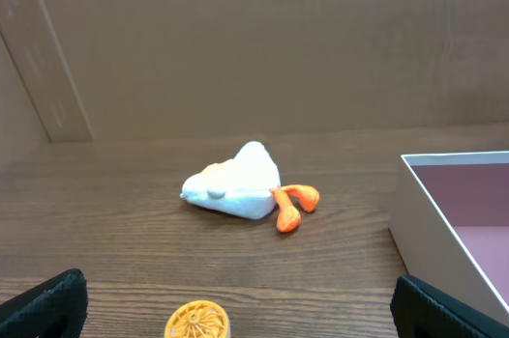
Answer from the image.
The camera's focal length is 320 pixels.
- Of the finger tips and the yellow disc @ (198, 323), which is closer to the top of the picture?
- The finger tips.
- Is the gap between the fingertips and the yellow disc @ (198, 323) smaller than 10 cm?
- No.
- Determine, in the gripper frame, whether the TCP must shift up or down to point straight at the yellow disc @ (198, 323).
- Down.
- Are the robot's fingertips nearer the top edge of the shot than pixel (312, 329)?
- Yes.
